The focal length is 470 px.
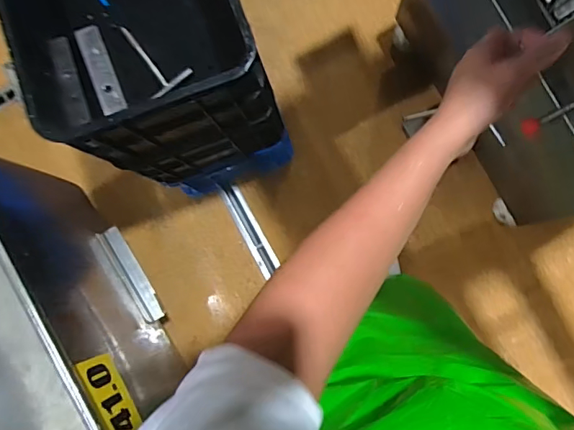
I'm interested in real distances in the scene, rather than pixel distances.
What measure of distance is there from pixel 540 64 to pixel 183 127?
27.02 inches

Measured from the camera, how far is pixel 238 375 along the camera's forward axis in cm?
25.8

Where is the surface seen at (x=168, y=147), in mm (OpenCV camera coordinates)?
(-237, -134, 959)

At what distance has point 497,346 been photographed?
1.347 meters

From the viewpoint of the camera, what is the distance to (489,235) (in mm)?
1341

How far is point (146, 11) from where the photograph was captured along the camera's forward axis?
96.2 centimetres

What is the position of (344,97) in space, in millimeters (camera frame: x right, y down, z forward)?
(171, -348, 1395)

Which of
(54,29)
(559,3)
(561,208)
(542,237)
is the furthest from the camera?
(542,237)

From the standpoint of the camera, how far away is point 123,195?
56.59 inches

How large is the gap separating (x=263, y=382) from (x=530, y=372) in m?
1.346

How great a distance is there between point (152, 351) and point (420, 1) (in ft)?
3.479

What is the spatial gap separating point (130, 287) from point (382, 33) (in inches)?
39.60

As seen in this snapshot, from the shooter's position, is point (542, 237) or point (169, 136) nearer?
point (169, 136)

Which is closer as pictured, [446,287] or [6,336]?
[6,336]

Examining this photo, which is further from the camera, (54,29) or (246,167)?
(246,167)

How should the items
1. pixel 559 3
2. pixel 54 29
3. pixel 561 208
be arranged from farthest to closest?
pixel 561 208 → pixel 54 29 → pixel 559 3

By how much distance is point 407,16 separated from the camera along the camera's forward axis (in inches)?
49.55

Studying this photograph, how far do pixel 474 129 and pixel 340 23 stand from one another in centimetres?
115.6

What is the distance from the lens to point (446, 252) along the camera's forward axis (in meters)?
1.348

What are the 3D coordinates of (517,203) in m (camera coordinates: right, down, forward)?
(0.612, -0.031, 1.231)

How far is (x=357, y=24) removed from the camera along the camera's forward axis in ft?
4.608

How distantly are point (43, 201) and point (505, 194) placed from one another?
116.5 cm

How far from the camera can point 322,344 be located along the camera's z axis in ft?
1.012
